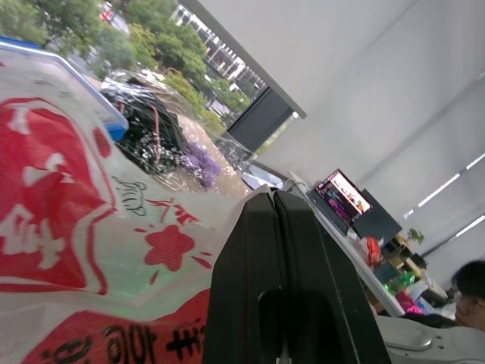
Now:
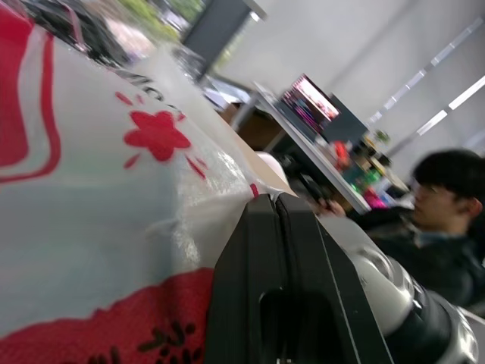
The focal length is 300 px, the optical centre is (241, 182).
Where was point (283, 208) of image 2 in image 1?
on the gripper
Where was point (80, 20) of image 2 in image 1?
[160, 117]
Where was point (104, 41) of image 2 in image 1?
[175, 134]
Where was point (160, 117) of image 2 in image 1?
moved
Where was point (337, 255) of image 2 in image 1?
on the gripper
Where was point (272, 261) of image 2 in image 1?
on the gripper
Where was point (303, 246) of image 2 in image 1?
on the gripper
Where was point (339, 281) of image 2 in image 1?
on the gripper
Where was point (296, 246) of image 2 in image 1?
on the gripper
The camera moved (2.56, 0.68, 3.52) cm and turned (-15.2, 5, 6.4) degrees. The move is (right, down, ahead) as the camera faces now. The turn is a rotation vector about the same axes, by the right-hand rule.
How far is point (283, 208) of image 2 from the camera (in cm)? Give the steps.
Same point in image 1: it moves with the camera, so can't triangulate
Depth ≈ 8.0 cm
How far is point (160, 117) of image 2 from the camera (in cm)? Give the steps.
Same point in image 1: it moved, so can't triangulate
Depth ≈ 11.3 cm
